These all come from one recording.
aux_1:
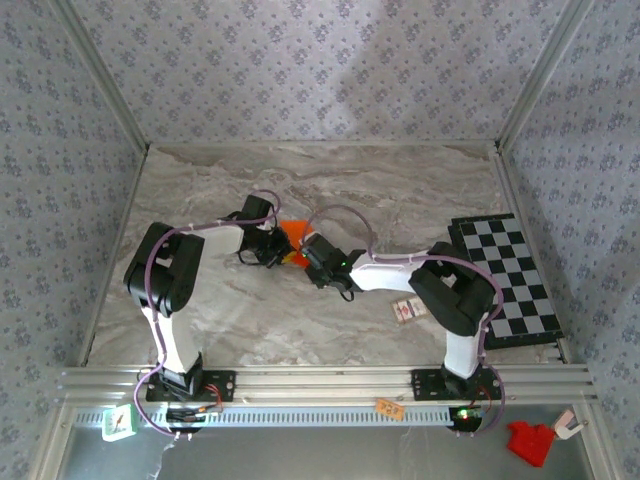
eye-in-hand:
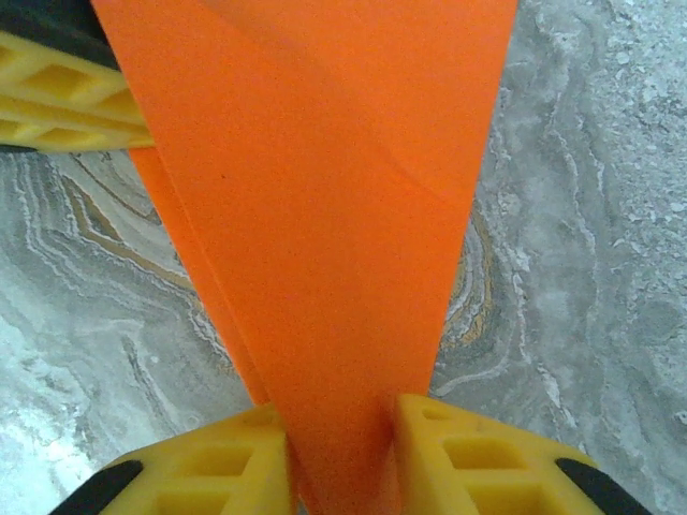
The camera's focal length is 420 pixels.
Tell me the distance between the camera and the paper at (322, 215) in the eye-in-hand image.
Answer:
I'd estimate 93 mm.
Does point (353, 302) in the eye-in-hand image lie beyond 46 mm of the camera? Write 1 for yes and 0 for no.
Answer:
1
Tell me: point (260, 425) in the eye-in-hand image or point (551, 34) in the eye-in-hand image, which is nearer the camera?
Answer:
Pretty sure it's point (260, 425) in the eye-in-hand image.
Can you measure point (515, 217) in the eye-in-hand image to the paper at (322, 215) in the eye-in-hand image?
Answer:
Just about 54 mm.
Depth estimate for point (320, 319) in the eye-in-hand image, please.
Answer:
Looks like 93 mm.
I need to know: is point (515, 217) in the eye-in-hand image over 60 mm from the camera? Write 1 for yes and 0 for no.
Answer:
1
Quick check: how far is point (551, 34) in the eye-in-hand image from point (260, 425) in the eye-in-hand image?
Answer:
approx 129 mm
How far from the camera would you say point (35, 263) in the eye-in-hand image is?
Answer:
That's 100 mm.
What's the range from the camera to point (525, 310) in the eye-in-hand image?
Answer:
About 108 mm from the camera.
